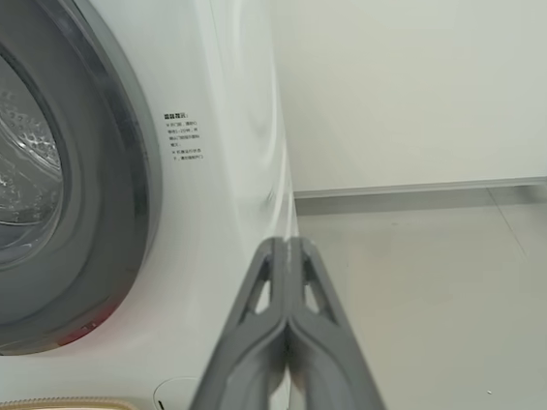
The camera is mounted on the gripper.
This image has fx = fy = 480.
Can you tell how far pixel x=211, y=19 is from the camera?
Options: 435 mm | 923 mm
435 mm
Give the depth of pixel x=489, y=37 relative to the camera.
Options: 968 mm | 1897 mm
968 mm
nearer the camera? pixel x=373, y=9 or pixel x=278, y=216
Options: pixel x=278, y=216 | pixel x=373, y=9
pixel x=278, y=216
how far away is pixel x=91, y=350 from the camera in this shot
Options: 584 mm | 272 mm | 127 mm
584 mm
